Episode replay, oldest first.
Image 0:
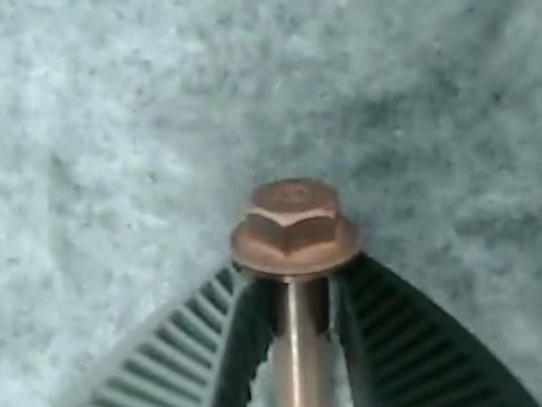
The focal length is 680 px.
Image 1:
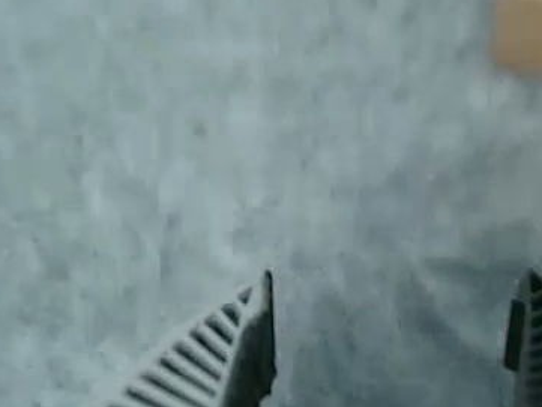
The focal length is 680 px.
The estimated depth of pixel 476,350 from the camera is 0.173 metres.
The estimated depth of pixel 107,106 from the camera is 0.213 metres.
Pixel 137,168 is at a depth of 0.203 metres.
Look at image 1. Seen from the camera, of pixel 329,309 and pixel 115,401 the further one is pixel 329,309.
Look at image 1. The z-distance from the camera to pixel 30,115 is 0.213 metres.
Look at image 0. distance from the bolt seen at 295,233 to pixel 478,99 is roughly 0.042 metres
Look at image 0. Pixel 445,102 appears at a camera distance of 0.118 metres.
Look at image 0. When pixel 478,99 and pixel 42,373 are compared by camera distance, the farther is pixel 42,373.
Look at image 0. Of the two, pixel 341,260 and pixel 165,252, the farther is pixel 165,252.
